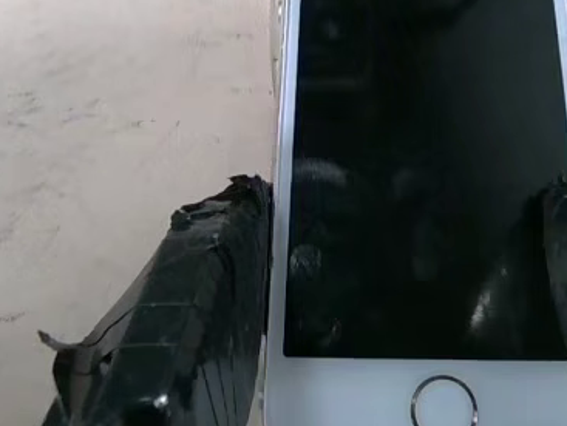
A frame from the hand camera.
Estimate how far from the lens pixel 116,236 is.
about 111 mm
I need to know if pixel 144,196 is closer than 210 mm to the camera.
yes
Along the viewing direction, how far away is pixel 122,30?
about 119 mm
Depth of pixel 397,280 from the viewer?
about 98 mm
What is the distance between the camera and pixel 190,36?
about 118 mm
